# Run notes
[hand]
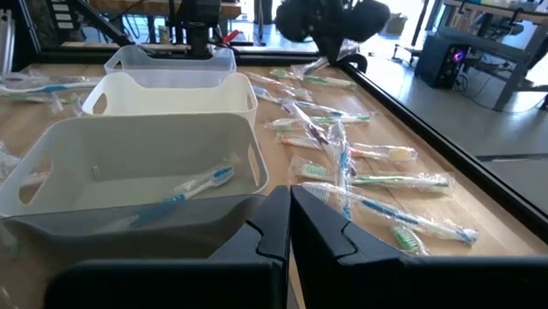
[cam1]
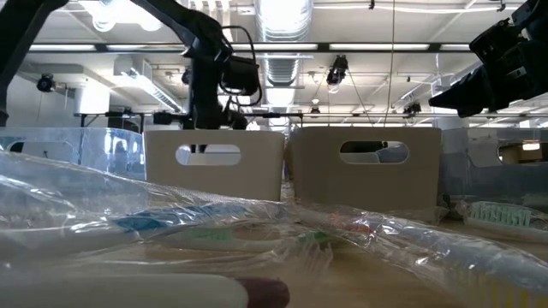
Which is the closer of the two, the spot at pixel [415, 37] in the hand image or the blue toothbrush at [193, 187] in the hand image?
Should be the blue toothbrush at [193, 187] in the hand image.
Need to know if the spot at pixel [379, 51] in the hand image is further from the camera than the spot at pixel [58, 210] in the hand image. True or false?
true
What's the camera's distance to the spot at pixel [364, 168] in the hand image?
Looks like 0.399 metres.
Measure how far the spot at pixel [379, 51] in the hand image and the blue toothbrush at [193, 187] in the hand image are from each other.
Straight line: 4.209 metres.
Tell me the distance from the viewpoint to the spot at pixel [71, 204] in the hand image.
Its depth is about 0.291 metres.
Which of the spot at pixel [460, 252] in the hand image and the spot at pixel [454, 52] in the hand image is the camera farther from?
The spot at pixel [454, 52] in the hand image, I'd say.
